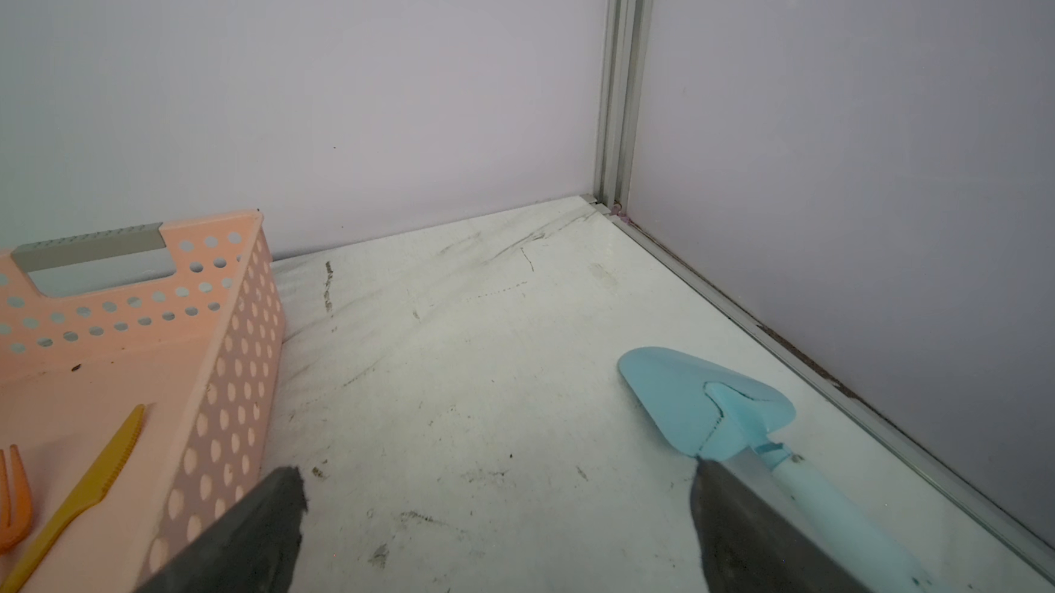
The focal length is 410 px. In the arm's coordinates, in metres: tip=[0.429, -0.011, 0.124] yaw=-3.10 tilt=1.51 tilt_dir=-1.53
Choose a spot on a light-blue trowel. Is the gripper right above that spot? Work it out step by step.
Light-blue trowel: pixel (700, 402)
Going straight down, the gripper lands: below the picture
Error right in the picture ≈ 0.108 m
Error up in the picture ≈ 0.089 m
Picture right, in the arm's axes = (cos(yaw), sin(yaw)) = (cos(-3.10), sin(-3.10)) = (-0.999, -0.042)
Picture up, in the arm's axes = (-sin(yaw), cos(yaw)) = (0.042, -0.999)
Move = error right × picture right + error up × picture up = 0.108 × (-0.999, -0.042) + 0.089 × (0.042, -0.999) = (-0.104, -0.093) m
Goal = tip + move = (0.429, -0.011) + (-0.104, -0.093) = (0.325, -0.104) m
Distance to move = √((-0.104)² + (-0.093)²) = 0.140 m
Lined up (within 0.02 m)? 0.140 ≥ 0.02, so no
